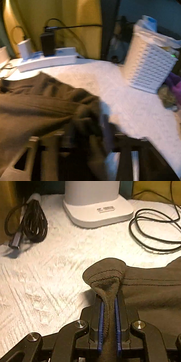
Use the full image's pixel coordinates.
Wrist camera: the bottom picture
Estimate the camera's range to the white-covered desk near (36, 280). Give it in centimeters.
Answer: 15.1 cm
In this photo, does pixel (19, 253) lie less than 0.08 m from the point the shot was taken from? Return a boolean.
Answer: False
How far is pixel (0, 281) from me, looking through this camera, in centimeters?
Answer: 15.0 cm
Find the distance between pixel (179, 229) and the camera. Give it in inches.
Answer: 8.0 in
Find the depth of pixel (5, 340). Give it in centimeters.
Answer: 11.2 cm
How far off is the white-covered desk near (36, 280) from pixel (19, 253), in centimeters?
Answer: 5.1 cm
